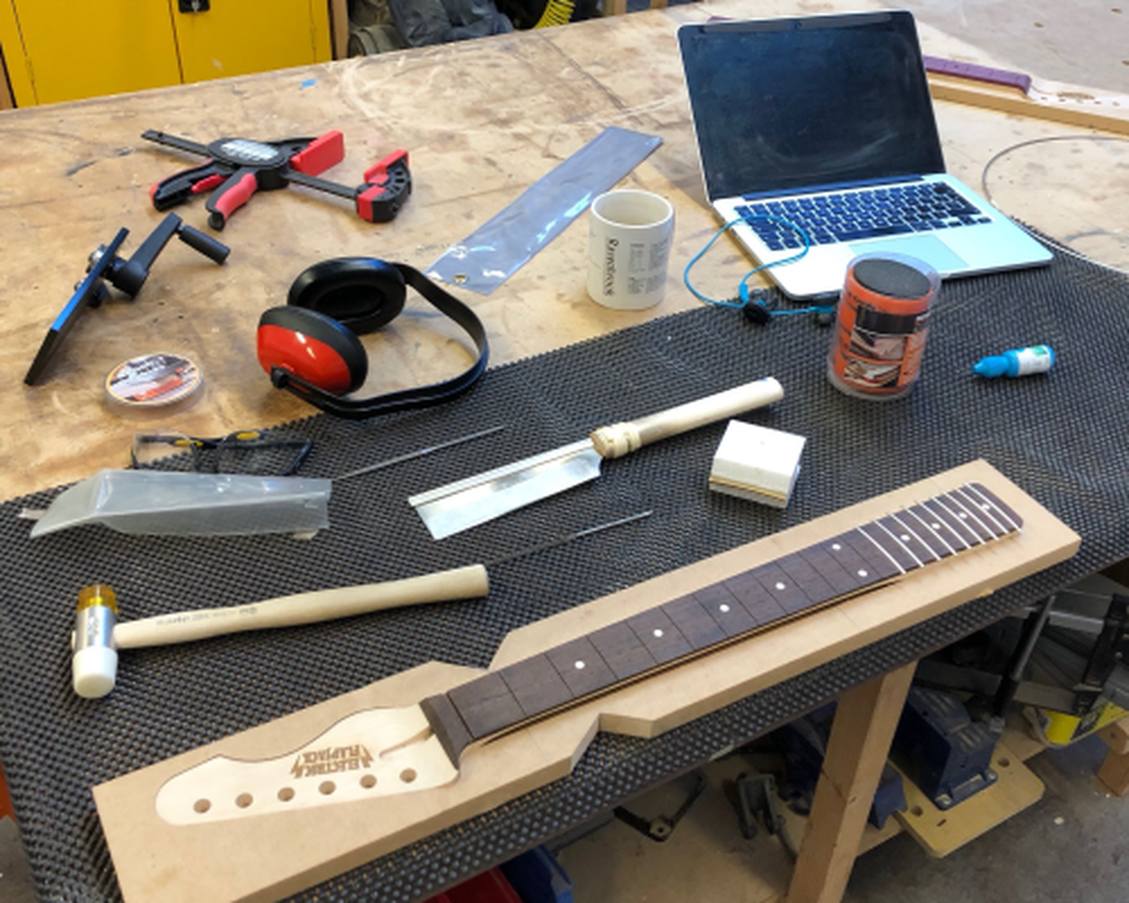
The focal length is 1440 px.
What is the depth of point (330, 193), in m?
1.542
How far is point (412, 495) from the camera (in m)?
1.191
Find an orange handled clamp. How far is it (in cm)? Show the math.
Pixel: (276, 172)
Opposite edges: (156, 183), (409, 179)
Apparent size = sqrt((409 - 156)**2 + (183 - 179)**2) = 253 px
Real size ~ 27.1 cm
Depth = focal length * real size / apparent size = 1440 * 27.1 / 253 = 154.2 cm
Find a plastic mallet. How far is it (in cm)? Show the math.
Pixel: (238, 619)
Opposite edges: (75, 646), (486, 579)
Apparent size = sqrt((486 - 75)**2 + (646 - 579)**2) = 416 px
Real size ~ 31.1 cm
Depth = focal length * real size / apparent size = 1440 * 31.1 / 416 = 107.7 cm
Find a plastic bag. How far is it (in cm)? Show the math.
Pixel: (190, 504)
Opposite edges: (48, 509), (328, 504)
Apparent size = sqrt((328 - 48)**2 + (509 - 504)**2) = 280 px
Real size ~ 22.6 cm
Depth = focal length * real size / apparent size = 1440 * 22.6 / 280 = 116.2 cm
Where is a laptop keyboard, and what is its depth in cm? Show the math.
Pixel: (863, 215)
Opposite edges: (748, 224), (987, 217)
Apparent size = sqrt((987 - 748)**2 + (224 - 217)**2) = 239 px
Real size ~ 24.9 cm
Depth = focal length * real size / apparent size = 1440 * 24.9 / 239 = 150.0 cm
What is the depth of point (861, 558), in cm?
112.3
